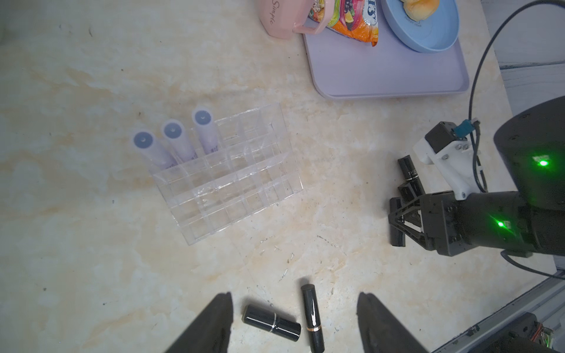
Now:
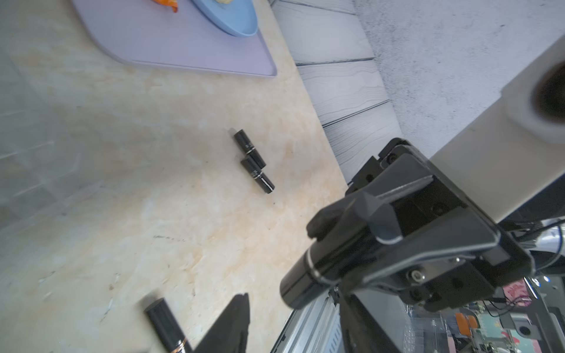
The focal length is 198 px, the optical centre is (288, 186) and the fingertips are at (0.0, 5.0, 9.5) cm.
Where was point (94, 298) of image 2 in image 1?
[279, 264]
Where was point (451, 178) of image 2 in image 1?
out of view
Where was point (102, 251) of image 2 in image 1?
[289, 235]
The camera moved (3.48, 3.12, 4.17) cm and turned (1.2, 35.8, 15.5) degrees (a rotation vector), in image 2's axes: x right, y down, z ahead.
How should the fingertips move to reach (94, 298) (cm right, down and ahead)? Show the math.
Same point in image 1: (279, 264)
Lens distortion: small
Without the rotation = (279, 264) rotated by (-1.2, -35.8, -15.5) degrees = (164, 306)
Disparity in x = 164 - 94 = 70 px
Pixels from centre = 164 - 288 = -124 px
Depth = (focal length * move right - pixels from centre * move ahead) / disparity = (198 * 3.48 - (-124) * 4.17) / 70 = (689.04 - (-517.08)) / 70 = 1206.12 / 70 = 17.2 cm
Right of the camera ≈ -17.1 cm
Down from the camera ≈ 9.0 cm
From the fingertips = (right, down, depth) - fingertips = (-17.1, 9.0, 17.2) - (0.0, 5.0, 9.5) = (-17.1, 4.0, 7.7) cm
Between the fingers? no
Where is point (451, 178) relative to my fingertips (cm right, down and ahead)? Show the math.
Same point in image 1: out of view, so can't triangulate
Depth by eye ≈ 12.1 cm
Right of the camera = (x - centre x) * depth / focal length = (451 - 288) * 12.1 / 198 = 10.0 cm
Down from the camera = (y - centre y) * depth / focal length = (178 - 186) * 12.1 / 198 = -0.5 cm
From the fingertips = (right, down, depth) - fingertips = (10.0, -0.5, 12.1) - (0.0, 5.0, 9.5) = (10.0, -5.5, 2.6) cm
Between the fingers? no
